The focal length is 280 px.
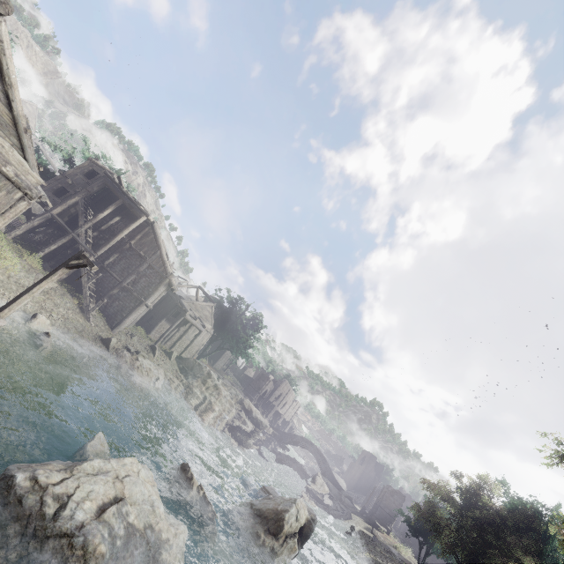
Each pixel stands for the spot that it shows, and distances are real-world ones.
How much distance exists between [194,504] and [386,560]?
97.1ft

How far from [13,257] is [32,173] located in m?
10.5

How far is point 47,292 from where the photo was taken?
19750mm

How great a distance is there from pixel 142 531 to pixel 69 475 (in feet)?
9.32

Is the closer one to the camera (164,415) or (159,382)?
(164,415)

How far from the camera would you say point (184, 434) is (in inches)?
893

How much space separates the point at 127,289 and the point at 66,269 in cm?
1497

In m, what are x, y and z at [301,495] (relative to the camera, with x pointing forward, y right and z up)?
(35.25, 2.48, -26.71)

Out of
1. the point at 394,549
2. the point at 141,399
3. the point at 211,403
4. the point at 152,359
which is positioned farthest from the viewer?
the point at 394,549

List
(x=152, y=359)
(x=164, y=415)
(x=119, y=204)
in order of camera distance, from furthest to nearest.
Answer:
(x=152, y=359)
(x=119, y=204)
(x=164, y=415)

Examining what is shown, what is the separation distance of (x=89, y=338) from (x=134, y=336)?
251 inches

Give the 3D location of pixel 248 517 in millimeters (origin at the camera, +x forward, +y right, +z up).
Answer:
(14969, -1754, -12513)

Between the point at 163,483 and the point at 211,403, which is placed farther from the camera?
the point at 211,403

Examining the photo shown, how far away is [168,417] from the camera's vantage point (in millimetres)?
22578

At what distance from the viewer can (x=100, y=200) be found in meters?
26.1

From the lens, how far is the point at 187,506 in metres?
12.9

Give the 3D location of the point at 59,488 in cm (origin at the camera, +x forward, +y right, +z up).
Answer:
(721, -569, -528)

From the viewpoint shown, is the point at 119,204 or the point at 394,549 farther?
the point at 394,549

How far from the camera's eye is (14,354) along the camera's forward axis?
1309 centimetres

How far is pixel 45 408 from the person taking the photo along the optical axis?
1209 centimetres

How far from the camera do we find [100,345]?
21266 millimetres

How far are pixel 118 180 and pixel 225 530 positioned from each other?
86.2 feet

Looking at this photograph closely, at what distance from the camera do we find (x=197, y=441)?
77.9ft
